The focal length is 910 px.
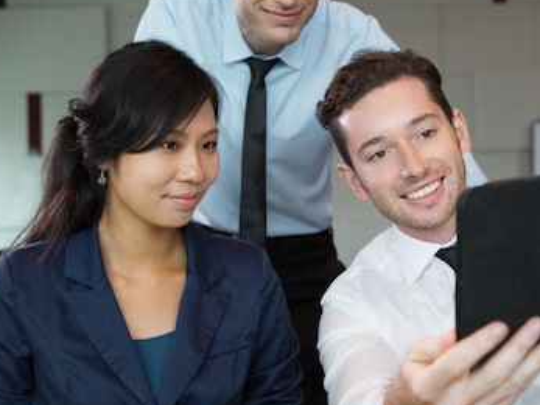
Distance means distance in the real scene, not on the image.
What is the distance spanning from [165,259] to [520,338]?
96cm

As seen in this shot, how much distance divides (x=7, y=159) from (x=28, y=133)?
35 cm

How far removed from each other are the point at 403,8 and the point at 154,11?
7336mm

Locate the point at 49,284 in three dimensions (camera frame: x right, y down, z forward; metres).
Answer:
(-0.38, 0.14, 1.59)

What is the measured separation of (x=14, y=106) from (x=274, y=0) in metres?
8.04

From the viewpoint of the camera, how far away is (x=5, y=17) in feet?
31.2

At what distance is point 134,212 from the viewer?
1667 millimetres

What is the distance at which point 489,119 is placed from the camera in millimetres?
9117

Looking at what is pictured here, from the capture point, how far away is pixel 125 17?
9.52m

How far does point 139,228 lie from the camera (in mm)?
1683

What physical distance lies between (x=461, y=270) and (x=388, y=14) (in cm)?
871

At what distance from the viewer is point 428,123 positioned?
4.83 ft

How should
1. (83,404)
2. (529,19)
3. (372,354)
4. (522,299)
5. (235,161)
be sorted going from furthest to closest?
(529,19)
(235,161)
(83,404)
(372,354)
(522,299)

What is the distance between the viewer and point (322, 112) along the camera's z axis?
1.61m

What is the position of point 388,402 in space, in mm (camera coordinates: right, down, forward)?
(130, 220, 996)

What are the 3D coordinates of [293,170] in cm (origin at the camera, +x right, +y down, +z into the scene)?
(6, -8, 224)

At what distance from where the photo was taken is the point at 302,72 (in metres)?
2.21

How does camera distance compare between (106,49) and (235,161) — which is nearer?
(235,161)

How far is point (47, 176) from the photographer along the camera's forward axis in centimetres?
180

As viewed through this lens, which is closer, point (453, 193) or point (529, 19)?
point (453, 193)

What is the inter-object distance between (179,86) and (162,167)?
0.49ft

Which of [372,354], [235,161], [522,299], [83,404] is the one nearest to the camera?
[522,299]

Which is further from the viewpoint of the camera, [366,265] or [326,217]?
[326,217]
